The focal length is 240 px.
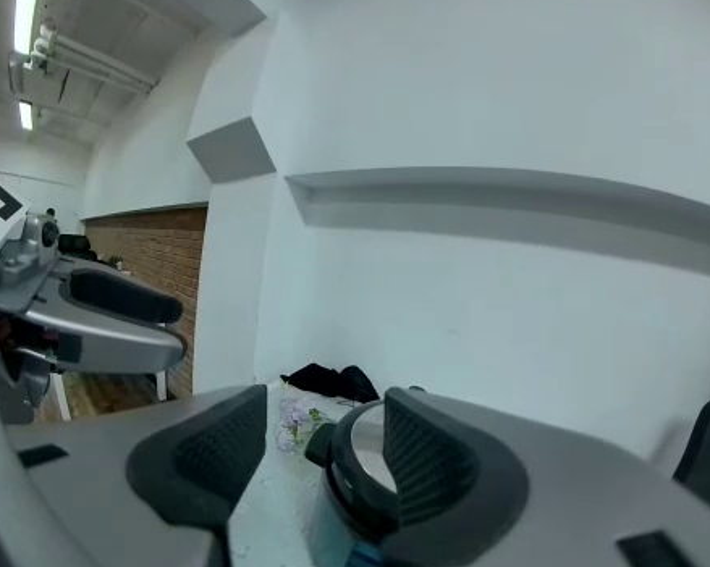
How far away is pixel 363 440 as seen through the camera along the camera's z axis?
0.28 meters

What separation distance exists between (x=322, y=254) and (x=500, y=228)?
1.940 ft

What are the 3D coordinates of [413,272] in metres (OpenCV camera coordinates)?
(0.182, -0.034, 0.758)

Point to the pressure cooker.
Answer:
(348, 558)

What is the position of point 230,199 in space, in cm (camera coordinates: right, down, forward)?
(-48.2, -32.8, 84.5)

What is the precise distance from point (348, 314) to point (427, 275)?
0.29m

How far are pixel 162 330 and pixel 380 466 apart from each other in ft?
0.82

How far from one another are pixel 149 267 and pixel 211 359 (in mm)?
1309

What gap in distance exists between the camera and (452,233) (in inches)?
28.02

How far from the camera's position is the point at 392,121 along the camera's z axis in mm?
608

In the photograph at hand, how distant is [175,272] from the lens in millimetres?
1368

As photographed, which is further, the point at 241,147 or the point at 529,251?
the point at 241,147

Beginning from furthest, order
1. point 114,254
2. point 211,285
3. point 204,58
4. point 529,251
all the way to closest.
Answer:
point 114,254 > point 204,58 > point 211,285 > point 529,251

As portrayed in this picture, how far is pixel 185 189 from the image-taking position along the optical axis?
1107mm

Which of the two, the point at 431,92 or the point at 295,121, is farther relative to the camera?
the point at 295,121

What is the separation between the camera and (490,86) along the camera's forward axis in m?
0.50

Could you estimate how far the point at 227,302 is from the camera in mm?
840

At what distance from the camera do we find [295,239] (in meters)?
0.88
